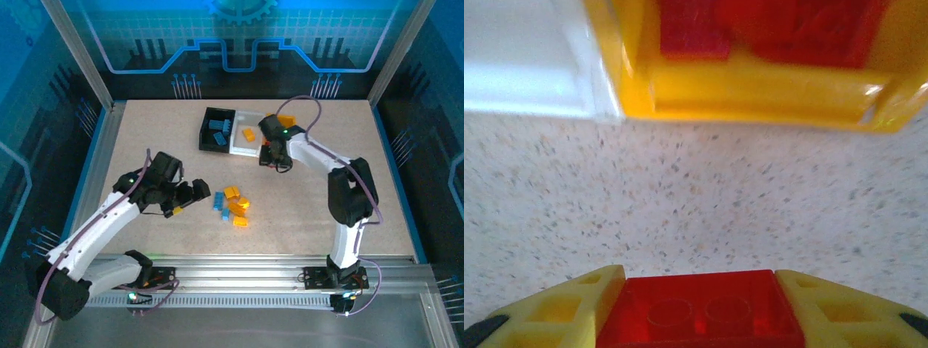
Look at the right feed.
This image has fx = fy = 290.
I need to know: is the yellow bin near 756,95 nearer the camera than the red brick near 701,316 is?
No
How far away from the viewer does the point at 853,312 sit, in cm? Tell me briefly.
From the viewpoint of this photo, the point at 853,312 is 6.9 centimetres away.
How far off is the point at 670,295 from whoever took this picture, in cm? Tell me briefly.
The point at 670,295 lies at roughly 8.3 centimetres from the camera.
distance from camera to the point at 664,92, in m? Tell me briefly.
From the viewpoint of this photo, the point at 664,92 is 0.115 metres away.
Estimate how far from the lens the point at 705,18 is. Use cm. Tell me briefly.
The range from the camera to the point at 705,18 is 11.9 centimetres.
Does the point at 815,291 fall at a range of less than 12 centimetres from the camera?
Yes
